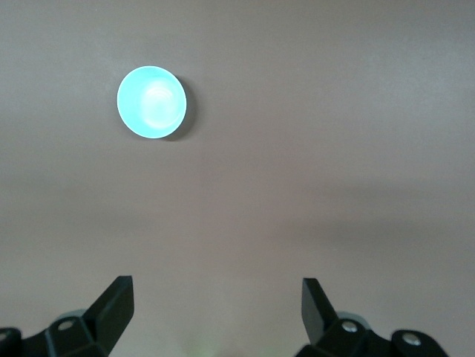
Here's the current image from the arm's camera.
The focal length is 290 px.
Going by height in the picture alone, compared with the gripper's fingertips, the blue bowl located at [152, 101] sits higher.
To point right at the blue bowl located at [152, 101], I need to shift 14.3cm to the left and 15.9cm up.
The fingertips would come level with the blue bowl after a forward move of 37.8cm.
